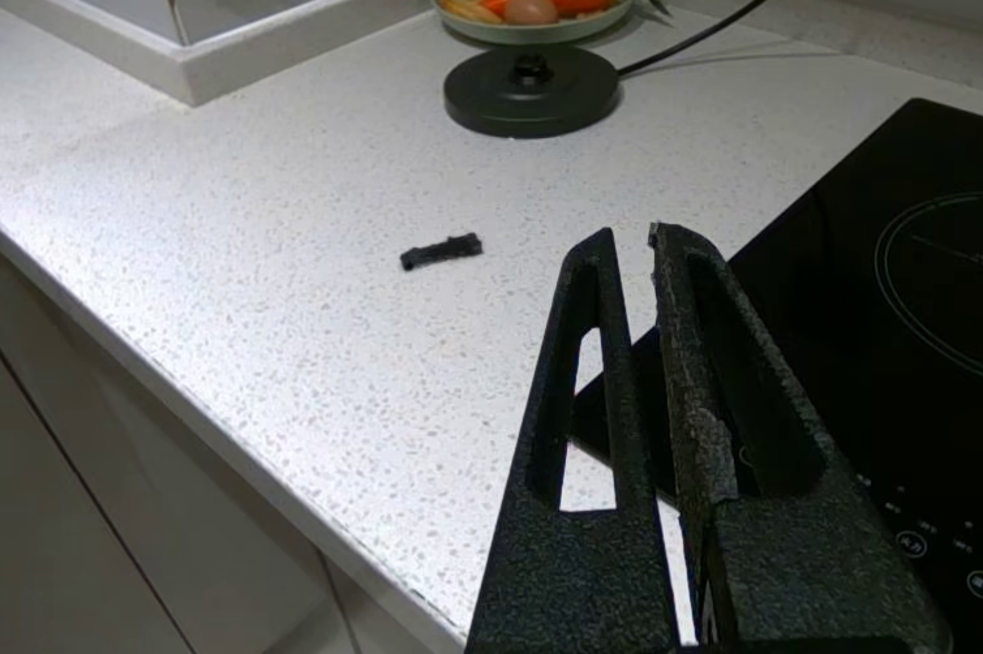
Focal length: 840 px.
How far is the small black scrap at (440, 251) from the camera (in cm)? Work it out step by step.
Real span ≈ 5.1 cm
Endpoints: (399, 261), (480, 242)
Span in pixels = √((480 - 399)² + (261 - 242)²) = 83 px
Depth = focal length · real span / span in pixels = 840 · 5.1 / 83 = 51.6 cm
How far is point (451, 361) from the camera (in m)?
0.448
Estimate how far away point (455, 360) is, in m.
0.450
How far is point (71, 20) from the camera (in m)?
0.766
